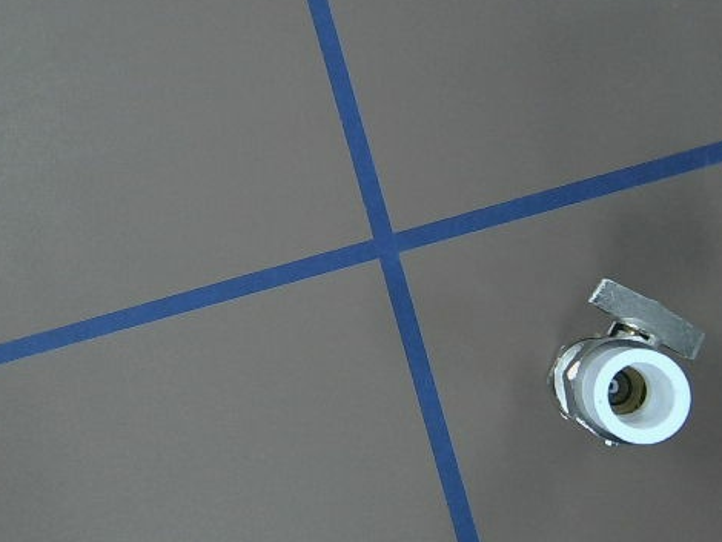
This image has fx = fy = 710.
**Does the spot at pixel column 182, row 112 sit beyond the 70 cm mark from the camera?
A: No B: Yes**
A

**I'd like the distance from the camera to the spot at pixel column 616, row 277.
A: 19.7 cm B: 35.1 cm**
B

**Depth estimate for the spot at pixel column 458, row 231, please.
A: 35.7 cm B: 20.7 cm**
A

**I'd like the distance from the camera to the spot at pixel column 202, row 306.
A: 36.4 cm B: 12.2 cm C: 21.1 cm**
A

**I need to know if the spot at pixel column 645, row 352 is closer than 20 cm to the camera.
A: Yes B: No**
B

